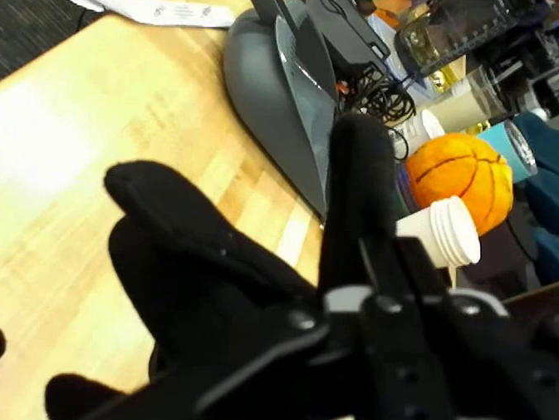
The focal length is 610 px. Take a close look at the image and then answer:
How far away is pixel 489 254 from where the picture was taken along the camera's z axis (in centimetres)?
323.8

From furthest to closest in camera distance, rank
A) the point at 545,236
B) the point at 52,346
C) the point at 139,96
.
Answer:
the point at 545,236 → the point at 139,96 → the point at 52,346

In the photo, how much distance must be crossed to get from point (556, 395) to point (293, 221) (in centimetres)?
52.7

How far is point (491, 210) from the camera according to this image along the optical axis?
703 mm

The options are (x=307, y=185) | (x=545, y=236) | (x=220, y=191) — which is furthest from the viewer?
(x=545, y=236)

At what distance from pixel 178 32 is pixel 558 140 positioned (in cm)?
363.9

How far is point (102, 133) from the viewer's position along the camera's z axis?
0.455 metres

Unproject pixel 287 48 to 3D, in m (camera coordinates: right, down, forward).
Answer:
(0.008, -0.157, 0.594)

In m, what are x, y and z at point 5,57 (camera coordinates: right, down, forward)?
(-0.666, -0.370, 1.490)

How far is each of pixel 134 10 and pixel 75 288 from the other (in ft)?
0.891

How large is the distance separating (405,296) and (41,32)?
1.694 metres

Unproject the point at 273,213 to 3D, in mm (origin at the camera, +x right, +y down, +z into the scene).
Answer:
(-6, 3, 596)

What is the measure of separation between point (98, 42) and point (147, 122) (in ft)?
0.242

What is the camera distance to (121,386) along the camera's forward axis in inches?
14.92

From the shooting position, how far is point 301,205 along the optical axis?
2.108 feet

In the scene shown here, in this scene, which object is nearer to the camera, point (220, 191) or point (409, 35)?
point (220, 191)

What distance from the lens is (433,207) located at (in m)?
0.663

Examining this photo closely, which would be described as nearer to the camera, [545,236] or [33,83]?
[33,83]

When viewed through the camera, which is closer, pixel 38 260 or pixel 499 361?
pixel 499 361

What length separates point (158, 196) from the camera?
0.171m

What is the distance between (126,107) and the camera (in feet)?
1.601

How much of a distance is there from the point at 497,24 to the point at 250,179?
48.4 centimetres

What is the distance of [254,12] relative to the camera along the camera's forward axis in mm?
635
